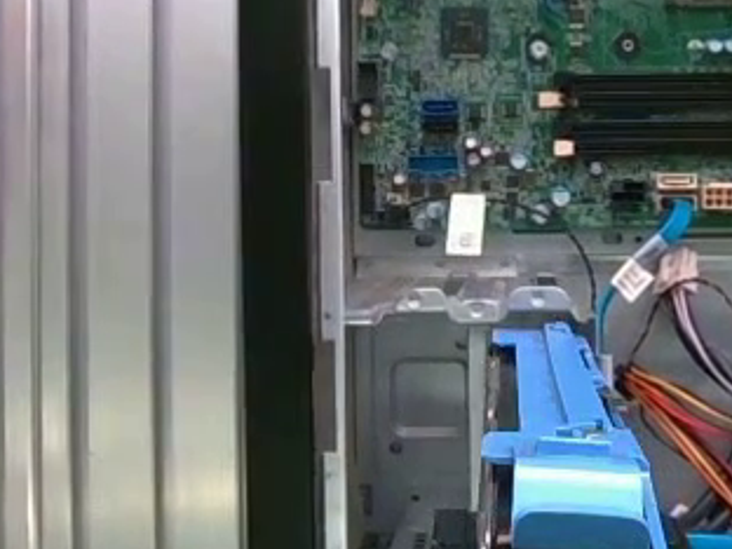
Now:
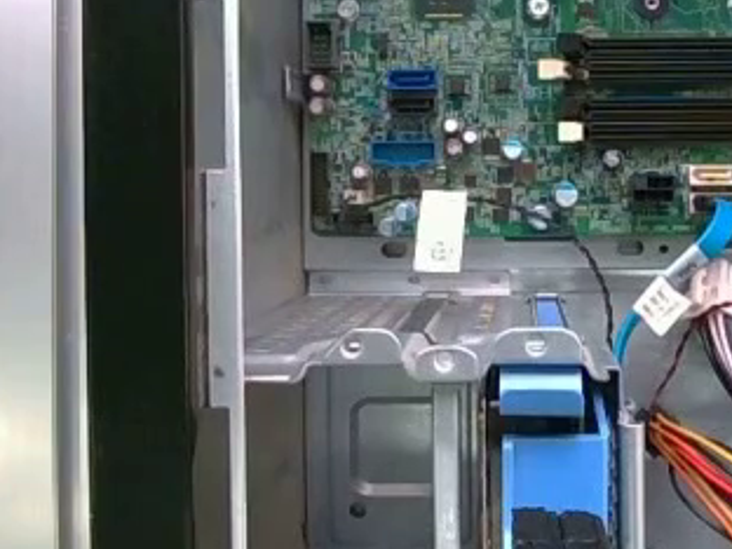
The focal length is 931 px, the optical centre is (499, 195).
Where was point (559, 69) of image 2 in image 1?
[555, 99]
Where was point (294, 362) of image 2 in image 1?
[371, 313]
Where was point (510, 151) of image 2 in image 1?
[516, 162]
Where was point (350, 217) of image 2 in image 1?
[392, 214]
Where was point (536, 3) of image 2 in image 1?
[536, 46]
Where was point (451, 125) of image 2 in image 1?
[471, 142]
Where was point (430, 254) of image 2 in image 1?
[458, 241]
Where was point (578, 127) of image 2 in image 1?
[569, 144]
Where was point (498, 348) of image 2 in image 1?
[513, 301]
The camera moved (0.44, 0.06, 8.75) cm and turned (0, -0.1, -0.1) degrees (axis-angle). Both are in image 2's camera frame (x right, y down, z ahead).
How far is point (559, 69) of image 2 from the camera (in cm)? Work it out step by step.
In image 1: (555, 99)
Lens distortion: small
Corrected for the turn = (555, 99) rotated by (0, 0.1, 0.1) degrees = (557, 99)
Shift in y = 99 - 69 = 30 px
Pixels from centre = 99 - 195 = -96 px
Depth = (focal length * move down - pixels from centre * move ahead) / shift = (931 * 0.06 - (-96) * 8.75) / 30 = (55.86 - (-840)) / 30 = 895.86 / 30 = 29.9 cm
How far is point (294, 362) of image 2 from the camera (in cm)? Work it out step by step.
In image 1: (371, 313)
Lens distortion: small
Corrected for the turn = (371, 313) rotated by (0, 0.1, 0.1) degrees = (372, 313)
Shift in x = 372 - 294 = 78 px
Pixels from centre = 372 - 499 = -127 px
Depth = (focal length * move right - pixels from centre * move ahead) / shift = (931 * 0.44 - (-127) * 8.75) / 78 = (409.64 - (-1111.25)) / 78 = 1520.89 / 78 = 19.5 cm
